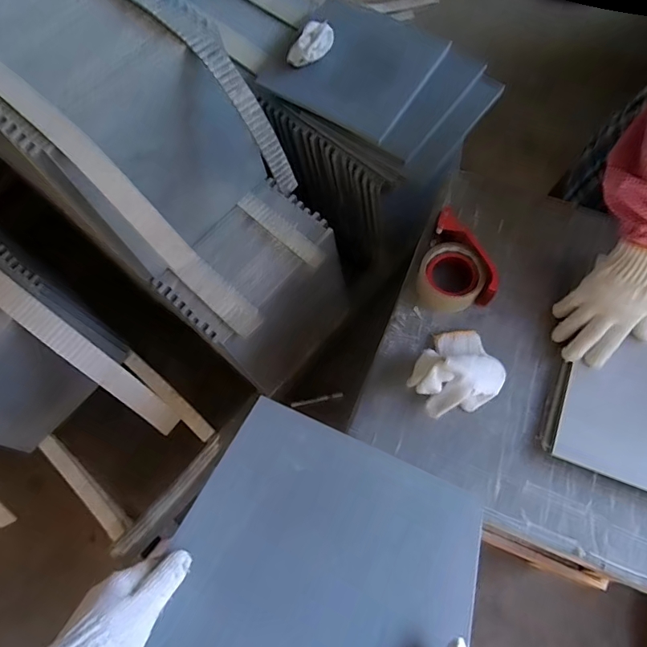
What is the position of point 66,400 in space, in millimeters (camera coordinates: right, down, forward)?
(-599, 178, 1063)

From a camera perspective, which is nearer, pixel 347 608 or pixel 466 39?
pixel 347 608

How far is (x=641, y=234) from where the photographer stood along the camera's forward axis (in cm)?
54.2

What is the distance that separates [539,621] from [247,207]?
1.129 meters

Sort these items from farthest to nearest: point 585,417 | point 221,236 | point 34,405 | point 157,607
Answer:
1. point 34,405
2. point 221,236
3. point 585,417
4. point 157,607

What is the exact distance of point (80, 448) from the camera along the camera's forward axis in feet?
3.592

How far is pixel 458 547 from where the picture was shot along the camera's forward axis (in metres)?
0.501

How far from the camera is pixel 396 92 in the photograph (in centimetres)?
92.7

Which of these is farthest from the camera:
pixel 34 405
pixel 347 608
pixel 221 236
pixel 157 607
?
pixel 34 405

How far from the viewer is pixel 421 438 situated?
0.604 m

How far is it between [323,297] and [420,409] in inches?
17.33

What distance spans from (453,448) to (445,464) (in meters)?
0.024

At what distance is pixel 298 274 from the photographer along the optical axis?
2.830 ft

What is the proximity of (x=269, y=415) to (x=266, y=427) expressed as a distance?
1.7 centimetres

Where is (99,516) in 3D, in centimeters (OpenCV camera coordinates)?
(-49.0, 42.3, 100.1)

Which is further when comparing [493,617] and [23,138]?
[493,617]

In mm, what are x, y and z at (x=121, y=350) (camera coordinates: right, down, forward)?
(-478, 64, 1082)

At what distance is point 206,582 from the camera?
0.431 m

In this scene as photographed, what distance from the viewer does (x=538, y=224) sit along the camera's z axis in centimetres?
71.2

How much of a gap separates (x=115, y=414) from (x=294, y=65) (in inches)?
35.53

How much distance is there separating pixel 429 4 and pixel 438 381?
5.537 feet

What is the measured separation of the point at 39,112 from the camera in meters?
0.586

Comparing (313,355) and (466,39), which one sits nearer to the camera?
(313,355)
